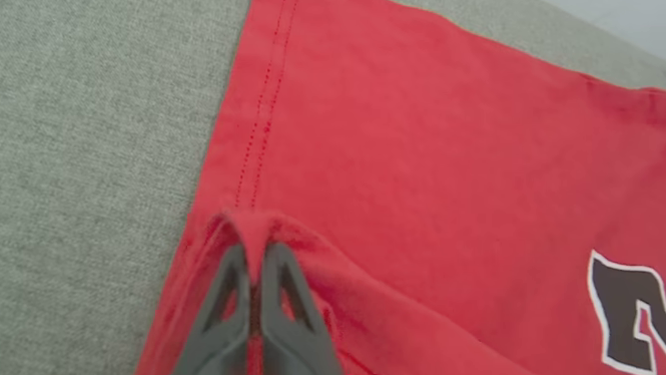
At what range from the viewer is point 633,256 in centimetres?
20.0

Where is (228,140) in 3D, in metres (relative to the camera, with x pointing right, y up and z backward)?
(-0.032, 0.014, -0.148)

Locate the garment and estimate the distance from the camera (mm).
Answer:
(462,140), 194 mm

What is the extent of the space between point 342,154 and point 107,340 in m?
0.093

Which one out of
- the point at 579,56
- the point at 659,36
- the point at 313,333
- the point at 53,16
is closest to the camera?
the point at 313,333

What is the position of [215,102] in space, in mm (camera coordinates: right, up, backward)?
(-38, 28, -157)

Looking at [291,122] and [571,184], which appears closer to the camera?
[291,122]

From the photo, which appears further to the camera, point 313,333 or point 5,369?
point 5,369

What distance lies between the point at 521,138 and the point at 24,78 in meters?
0.182

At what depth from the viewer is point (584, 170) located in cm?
21.4

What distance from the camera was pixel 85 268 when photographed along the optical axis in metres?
0.116

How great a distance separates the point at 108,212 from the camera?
0.125 metres

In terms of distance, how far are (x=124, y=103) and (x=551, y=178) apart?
160mm

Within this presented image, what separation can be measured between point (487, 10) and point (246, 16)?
0.133m

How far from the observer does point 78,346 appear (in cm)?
10.7

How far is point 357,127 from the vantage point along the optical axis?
175mm

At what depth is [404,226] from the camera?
0.534 ft

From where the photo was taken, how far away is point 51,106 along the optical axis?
0.133 meters
